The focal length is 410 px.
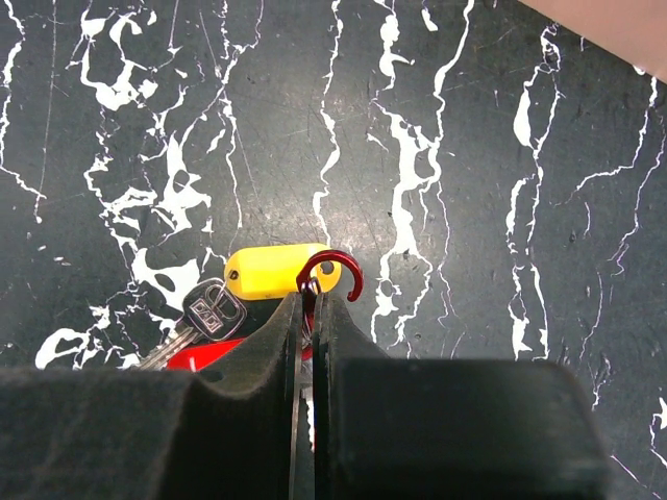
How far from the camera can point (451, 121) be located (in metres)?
0.188

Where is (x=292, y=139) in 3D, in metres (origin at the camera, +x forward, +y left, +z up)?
(0.179, 0.018, 0.050)

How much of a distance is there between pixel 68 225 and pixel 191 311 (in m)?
0.061

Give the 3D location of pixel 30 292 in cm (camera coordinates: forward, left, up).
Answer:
(16.3, 12.2, -1.5)

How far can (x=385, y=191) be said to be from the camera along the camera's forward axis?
0.183 meters

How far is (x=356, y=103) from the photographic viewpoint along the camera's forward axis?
7.19 inches

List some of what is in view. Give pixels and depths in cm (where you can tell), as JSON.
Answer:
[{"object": "red-headed key", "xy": [214, 352]}, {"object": "thin red keyring", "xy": [344, 272]}, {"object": "silver key", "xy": [208, 310], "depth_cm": 17.1}, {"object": "yellow-headed key", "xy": [272, 270], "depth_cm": 16.9}]

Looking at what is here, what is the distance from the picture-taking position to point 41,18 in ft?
0.549

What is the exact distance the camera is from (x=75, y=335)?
165 millimetres

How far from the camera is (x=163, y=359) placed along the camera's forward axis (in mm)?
168

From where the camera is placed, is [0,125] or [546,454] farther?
[0,125]

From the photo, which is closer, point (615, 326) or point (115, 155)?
point (115, 155)

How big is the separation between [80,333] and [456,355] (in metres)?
0.160

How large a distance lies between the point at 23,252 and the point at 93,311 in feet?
0.119

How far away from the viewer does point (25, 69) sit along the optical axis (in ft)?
0.544

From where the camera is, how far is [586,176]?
19.5cm
